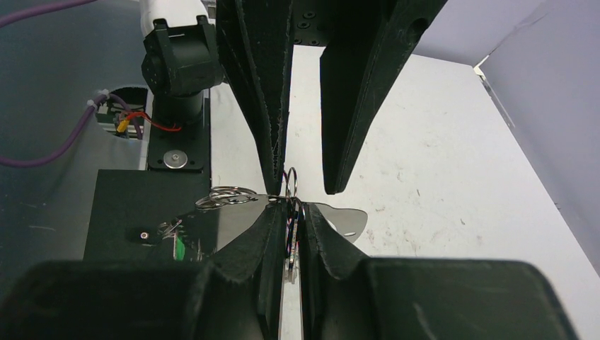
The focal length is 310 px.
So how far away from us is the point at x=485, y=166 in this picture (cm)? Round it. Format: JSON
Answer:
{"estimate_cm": 64}
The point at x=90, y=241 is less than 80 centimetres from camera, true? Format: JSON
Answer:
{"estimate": true}
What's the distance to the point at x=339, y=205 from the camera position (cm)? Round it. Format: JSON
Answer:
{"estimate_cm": 46}
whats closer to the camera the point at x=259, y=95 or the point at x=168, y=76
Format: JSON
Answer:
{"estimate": "point at x=259, y=95"}
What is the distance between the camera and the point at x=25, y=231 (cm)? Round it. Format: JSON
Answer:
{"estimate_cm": 32}
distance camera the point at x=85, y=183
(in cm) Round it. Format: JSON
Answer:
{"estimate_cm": 36}
